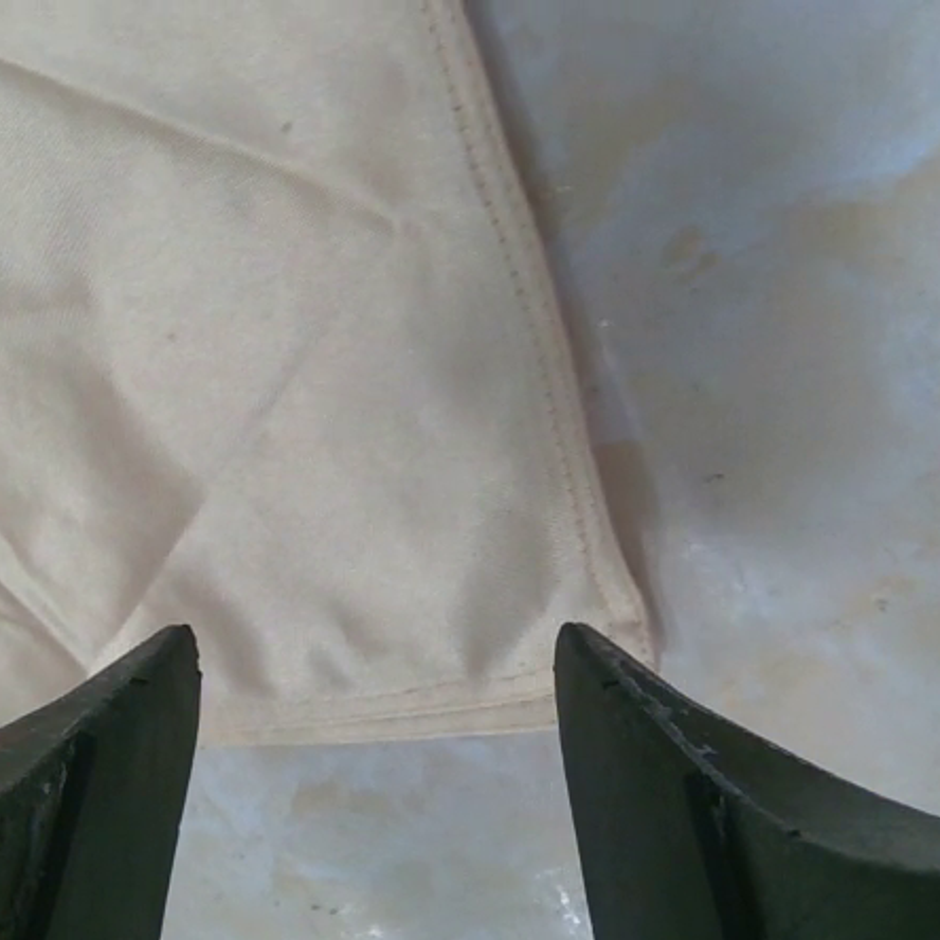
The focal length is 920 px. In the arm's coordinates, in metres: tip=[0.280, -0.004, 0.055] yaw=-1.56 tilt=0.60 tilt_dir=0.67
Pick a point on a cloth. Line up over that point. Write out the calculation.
Cloth: at (34, 348)
Going straight down, the gripper lands at: (463, 538)
Offset right in the image: about -0.104 m
Offset up in the image: about 0.030 m
Image right, in the arm's axes = (cos(yaw), sin(yaw)) = (cos(-1.56), sin(-1.56)) = (0.011, -1.000)
Image up, in the arm's axes = (-sin(yaw), cos(yaw)) = (1.000, 0.011)
Move = offset right * image right + offset up * image up = -0.104 * (0.011, -1.000) + 0.030 * (1.000, 0.011) = (0.029, 0.104) m
Target = tip + move = (0.280, -0.004) + (0.029, 0.104) = (0.309, 0.100) m
Length of the move = sqrt(0.029^2 + 0.104^2) = 0.108 m
Lined up already (within 0.02 m)? 0.108 >= 0.02, so no
